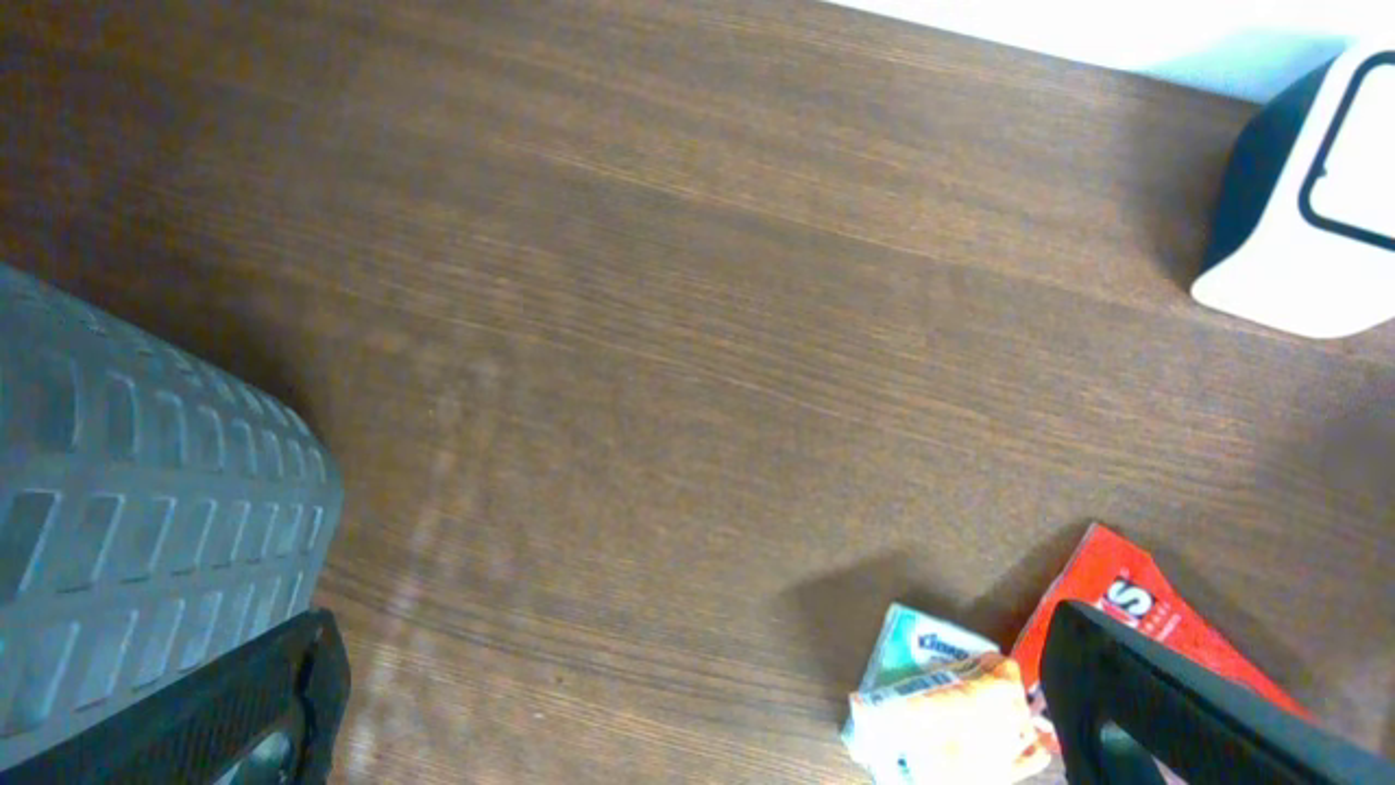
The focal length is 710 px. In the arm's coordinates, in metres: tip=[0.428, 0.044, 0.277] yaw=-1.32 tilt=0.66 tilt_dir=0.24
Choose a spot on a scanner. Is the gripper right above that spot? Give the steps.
Scanner: at (1308, 197)
Where the gripper would land: (692, 568)
Error right in the picture ≈ 0.304 m
Error up in the picture ≈ 0.184 m
Picture right, in the arm's axes = (cos(yaw), sin(yaw)) = (cos(-1.32), sin(-1.32)) = (0.248, -0.969)
Picture up, in the arm's axes = (-sin(yaw), cos(yaw)) = (0.969, 0.248)
Move = error right × picture right + error up × picture up = 0.304 × (0.248, -0.969) + 0.184 × (0.969, 0.248) = (0.254, -0.249) m
Target = tip + move = (0.428, 0.044) + (0.254, -0.249) = (0.682, -0.205) m
Length of the move = √(0.254² + (-0.249)²) = 0.356 m
Lined up (within 0.02 m)? 0.356 ≥ 0.02, so no
